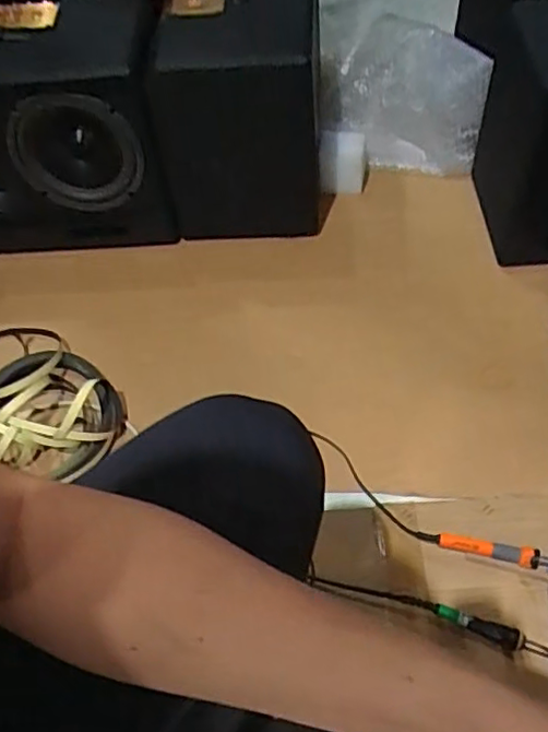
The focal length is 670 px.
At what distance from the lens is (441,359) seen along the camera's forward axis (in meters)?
1.14

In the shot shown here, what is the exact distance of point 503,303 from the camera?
118.4 cm

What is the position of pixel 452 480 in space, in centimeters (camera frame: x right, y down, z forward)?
(27.2, 17.4, 99.3)

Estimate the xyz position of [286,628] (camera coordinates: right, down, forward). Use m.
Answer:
(0.006, 0.125, 0.304)

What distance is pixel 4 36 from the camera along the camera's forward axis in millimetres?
1154

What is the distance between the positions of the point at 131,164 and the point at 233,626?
1046 mm

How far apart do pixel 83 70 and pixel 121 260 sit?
335mm

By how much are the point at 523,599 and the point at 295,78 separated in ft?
2.69

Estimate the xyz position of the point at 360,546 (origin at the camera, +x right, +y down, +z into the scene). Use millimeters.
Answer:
(119, 248, 884)

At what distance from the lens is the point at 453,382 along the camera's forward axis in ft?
3.62

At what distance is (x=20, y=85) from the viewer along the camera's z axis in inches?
45.26

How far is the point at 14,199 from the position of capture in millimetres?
1264

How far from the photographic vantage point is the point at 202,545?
32.5cm

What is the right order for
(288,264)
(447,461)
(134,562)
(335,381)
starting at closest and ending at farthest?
(134,562)
(447,461)
(335,381)
(288,264)

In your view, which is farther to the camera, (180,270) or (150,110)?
(180,270)

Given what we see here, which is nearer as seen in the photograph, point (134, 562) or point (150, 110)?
point (134, 562)

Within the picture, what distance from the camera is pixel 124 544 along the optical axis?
316mm

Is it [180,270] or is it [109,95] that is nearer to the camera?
[109,95]

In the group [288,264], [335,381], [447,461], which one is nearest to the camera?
[447,461]

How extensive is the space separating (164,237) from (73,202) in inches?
6.60

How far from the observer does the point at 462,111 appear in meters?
1.34

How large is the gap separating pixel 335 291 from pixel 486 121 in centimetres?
40.4

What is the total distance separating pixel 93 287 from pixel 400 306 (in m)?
0.57
